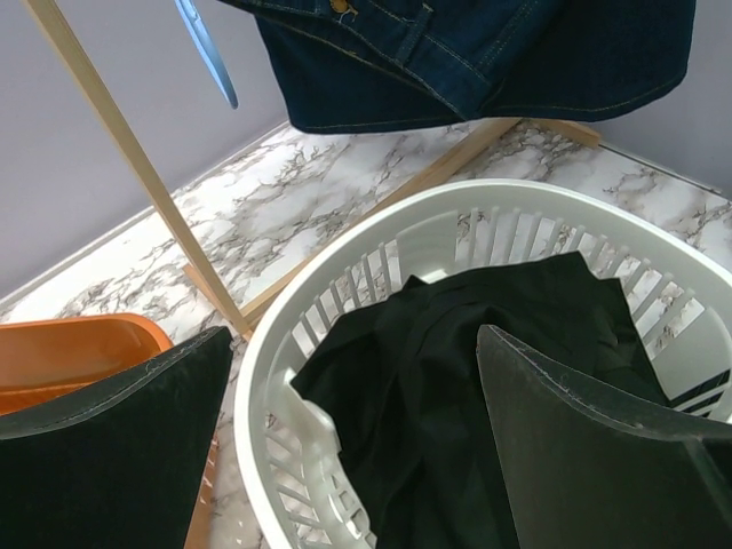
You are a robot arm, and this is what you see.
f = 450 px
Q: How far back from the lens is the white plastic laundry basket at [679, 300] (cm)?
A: 40.5 cm
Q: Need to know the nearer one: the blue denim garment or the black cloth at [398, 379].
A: The black cloth
